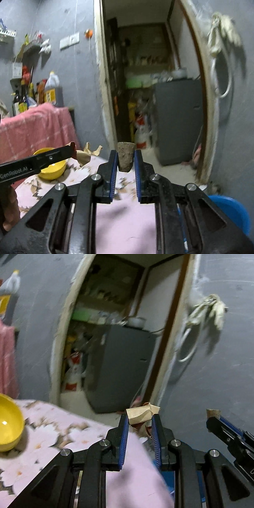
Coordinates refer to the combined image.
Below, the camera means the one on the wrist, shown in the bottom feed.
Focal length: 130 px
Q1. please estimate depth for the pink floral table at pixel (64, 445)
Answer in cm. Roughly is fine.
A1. Roughly 25 centimeters.

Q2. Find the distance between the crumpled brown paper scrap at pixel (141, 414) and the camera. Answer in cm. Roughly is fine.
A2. Roughly 15 centimeters.

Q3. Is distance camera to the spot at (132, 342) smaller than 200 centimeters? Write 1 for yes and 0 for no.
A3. 1

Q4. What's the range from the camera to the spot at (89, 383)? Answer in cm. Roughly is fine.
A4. Roughly 136 centimeters.

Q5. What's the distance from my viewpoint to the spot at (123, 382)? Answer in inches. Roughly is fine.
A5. Roughly 48 inches.

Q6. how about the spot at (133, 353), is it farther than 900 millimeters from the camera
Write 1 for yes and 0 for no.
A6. 1

